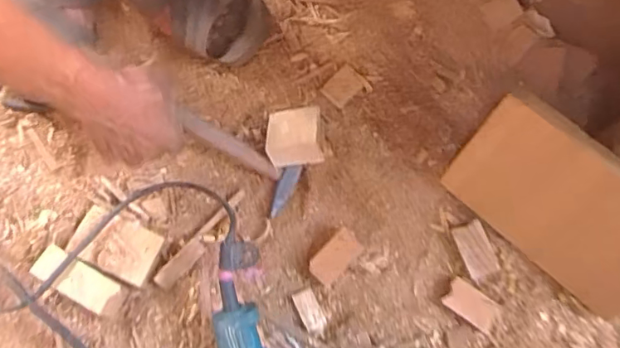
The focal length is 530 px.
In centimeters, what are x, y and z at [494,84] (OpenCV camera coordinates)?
(23.0, -11.2, 65.8)

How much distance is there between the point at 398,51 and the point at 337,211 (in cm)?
22.2

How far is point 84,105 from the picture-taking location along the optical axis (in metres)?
0.45

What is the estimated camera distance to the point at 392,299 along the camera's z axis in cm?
60.7

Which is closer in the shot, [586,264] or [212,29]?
[586,264]

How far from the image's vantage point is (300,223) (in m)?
0.63

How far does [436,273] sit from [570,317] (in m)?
0.15

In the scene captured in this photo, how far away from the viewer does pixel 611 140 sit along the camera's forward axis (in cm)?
49.4

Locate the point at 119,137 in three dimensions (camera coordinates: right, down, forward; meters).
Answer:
(-0.187, -0.036, 0.523)

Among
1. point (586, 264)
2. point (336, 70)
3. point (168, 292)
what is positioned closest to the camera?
point (586, 264)

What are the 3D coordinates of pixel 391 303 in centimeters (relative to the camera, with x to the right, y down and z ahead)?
(9.3, 14.9, 60.6)

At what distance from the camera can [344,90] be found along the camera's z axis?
26.28 inches

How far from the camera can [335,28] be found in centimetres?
69.5

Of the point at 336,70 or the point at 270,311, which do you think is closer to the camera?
the point at 270,311

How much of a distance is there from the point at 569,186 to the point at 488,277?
141 millimetres

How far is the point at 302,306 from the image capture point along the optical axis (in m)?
0.60

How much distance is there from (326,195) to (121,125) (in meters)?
0.25

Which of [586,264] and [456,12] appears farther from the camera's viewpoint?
[456,12]

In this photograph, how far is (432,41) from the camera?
2.227 feet

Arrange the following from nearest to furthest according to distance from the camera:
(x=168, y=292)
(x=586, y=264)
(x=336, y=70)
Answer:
(x=586, y=264) → (x=168, y=292) → (x=336, y=70)

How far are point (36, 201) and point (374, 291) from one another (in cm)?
41.3

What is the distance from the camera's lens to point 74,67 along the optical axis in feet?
1.38

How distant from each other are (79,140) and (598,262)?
24.08 inches
